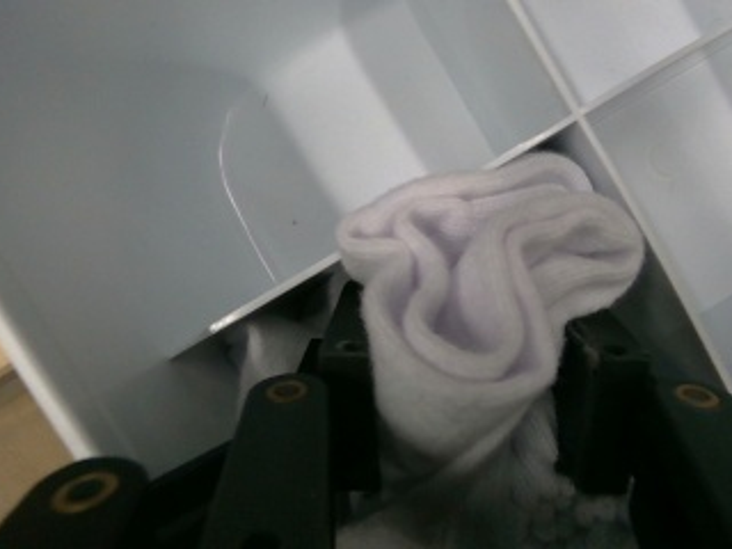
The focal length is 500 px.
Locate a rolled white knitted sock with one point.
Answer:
(488, 298)

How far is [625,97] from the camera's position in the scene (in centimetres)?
12.5

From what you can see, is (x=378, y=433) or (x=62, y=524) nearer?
(x=62, y=524)

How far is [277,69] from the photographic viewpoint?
0.13 meters

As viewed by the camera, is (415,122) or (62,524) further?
(415,122)

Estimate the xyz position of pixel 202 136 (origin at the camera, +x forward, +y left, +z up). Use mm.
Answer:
(131, 41, 35)

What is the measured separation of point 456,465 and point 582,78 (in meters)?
0.11

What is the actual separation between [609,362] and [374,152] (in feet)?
0.28

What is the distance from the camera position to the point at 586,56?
12.7 centimetres

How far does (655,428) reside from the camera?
0.06 meters

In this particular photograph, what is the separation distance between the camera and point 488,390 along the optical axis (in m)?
0.07

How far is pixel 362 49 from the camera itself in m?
0.13

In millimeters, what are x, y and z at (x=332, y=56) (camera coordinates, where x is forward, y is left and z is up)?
(132, 8, 57)

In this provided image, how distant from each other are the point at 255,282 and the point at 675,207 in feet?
0.36

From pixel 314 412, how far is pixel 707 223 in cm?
11.9

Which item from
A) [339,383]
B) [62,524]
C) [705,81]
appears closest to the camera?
[62,524]

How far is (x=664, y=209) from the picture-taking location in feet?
0.41

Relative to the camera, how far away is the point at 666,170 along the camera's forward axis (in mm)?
125
